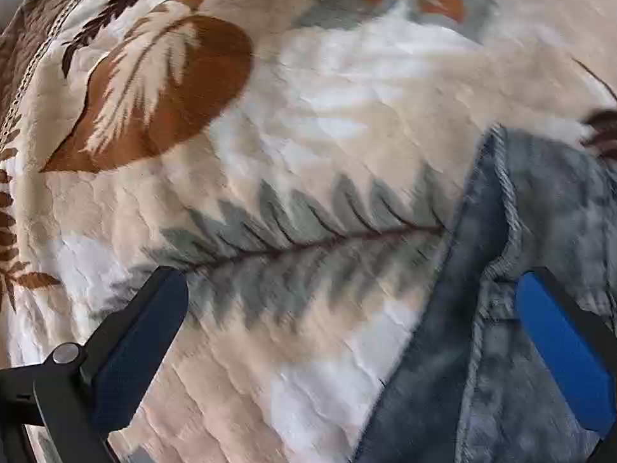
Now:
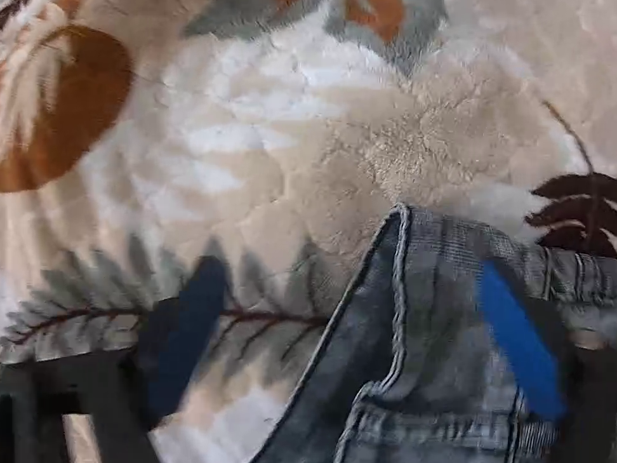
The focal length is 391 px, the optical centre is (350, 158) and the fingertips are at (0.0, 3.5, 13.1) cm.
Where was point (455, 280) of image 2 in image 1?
[543, 179]
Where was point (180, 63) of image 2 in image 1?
[293, 48]
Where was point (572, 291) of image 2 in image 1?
out of view
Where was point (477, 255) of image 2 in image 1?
[554, 162]
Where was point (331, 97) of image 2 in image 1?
[426, 60]
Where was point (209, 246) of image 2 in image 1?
[339, 182]
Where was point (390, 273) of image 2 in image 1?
[495, 178]
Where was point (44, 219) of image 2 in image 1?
[165, 182]
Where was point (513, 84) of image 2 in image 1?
[552, 49]
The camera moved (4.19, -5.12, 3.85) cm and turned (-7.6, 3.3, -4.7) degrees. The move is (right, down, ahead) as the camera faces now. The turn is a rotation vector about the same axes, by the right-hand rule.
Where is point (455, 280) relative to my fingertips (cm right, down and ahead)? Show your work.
In image 1: (543, 179)
Lens distortion: significant, but it mostly cancels in the depth
Without the rotation = (543, 179) rotated by (7.6, -3.3, 4.7) degrees = (515, 142)
Disparity in y = 142 - 280 = -138 px
Pixels from centre = 142 - 158 = -16 px
Depth = (focal length * move down - pixels from centre * move ahead) / disparity = (391 * (-5.12) - (-16) * 3.85) / (-138) = (-2001.92 - (-61.6)) / (-138) = -1940.32 / (-138) = 14.1 cm
Right of the camera ~ 4.0 cm
Down from the camera ~ 4.7 cm
From the fingertips = (right, down, depth) - fingertips = (4.0, 4.7, 14.1) - (0.0, 3.5, 13.1) = (4.0, 1.2, 1.0) cm
Between the fingers? maybe
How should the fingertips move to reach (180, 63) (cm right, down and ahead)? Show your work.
In image 1: (293, 48)
Lens distortion: too large to triangulate
Depth by eye ~ 16.7 cm
Right of the camera ~ -7.9 cm
Down from the camera ~ -4.5 cm
From the fingertips = (right, down, depth) - fingertips = (-7.9, -4.5, 16.7) - (0.0, 3.5, 13.1) = (-7.9, -8.0, 3.6) cm
Between the fingers? no
